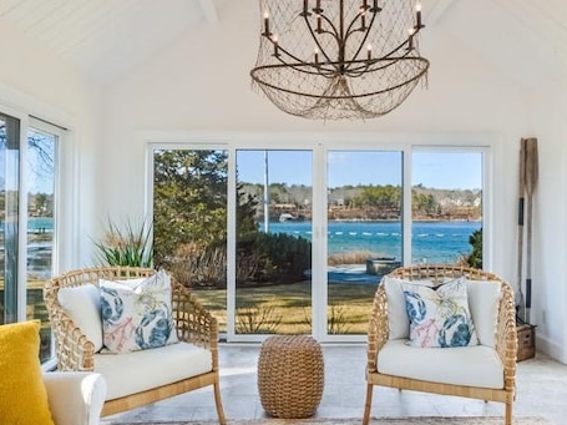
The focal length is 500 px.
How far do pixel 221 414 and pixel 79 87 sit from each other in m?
2.83

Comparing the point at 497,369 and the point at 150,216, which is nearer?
the point at 497,369

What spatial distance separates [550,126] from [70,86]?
406 cm

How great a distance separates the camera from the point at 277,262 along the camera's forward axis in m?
4.73

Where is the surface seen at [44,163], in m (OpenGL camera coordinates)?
(-1.86, 0.38, -3.89)

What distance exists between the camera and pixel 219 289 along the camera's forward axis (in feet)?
15.5

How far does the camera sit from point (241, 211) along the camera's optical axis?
4719 millimetres

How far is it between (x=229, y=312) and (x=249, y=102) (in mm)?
1961

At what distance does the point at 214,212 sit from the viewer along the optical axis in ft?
15.5

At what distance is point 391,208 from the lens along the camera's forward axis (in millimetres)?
4752

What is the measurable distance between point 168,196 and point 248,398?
212 cm

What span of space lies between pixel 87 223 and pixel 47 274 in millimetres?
593

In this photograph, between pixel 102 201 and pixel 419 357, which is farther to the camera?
pixel 102 201

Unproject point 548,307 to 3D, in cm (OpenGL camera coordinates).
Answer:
(233, -83, -443)

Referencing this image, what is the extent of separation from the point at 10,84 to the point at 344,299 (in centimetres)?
326

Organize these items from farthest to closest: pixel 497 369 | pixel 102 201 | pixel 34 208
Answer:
pixel 102 201 → pixel 34 208 → pixel 497 369

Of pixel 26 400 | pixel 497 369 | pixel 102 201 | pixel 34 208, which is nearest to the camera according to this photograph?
pixel 26 400

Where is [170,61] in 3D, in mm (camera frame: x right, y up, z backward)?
(-1047, 1393, -4601)

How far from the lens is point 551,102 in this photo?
4373 millimetres

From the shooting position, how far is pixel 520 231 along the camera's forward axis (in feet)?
15.2

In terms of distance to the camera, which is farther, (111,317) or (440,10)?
(440,10)

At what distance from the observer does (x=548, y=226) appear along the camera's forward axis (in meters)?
4.41

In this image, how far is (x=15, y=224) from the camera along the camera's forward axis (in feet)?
11.3
